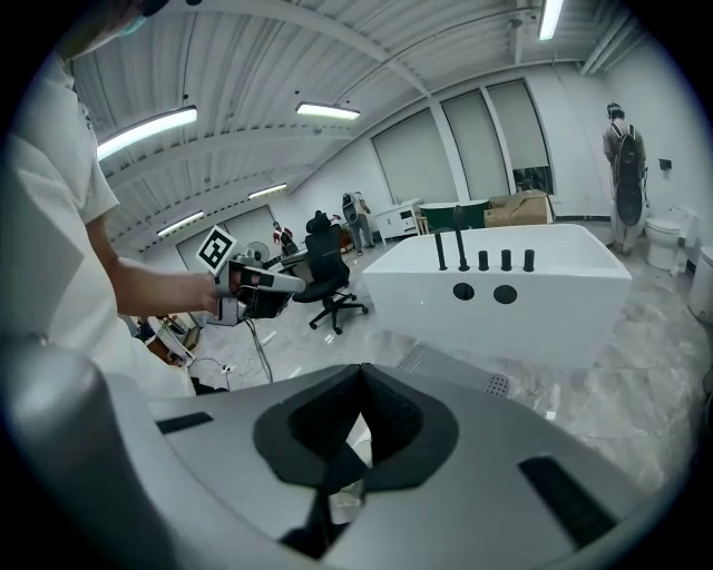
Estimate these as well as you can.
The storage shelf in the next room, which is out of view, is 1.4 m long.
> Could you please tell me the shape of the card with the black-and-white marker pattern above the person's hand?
Square
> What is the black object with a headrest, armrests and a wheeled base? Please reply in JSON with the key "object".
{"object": "office chair"}
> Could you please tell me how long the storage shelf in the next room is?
1.4 m
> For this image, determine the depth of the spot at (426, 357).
1.01 m
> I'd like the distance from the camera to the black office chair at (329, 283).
1.52 m
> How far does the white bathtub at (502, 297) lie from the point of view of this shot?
0.63 m
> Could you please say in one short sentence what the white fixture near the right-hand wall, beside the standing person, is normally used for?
It is a toilet, used for disposing of human waste.
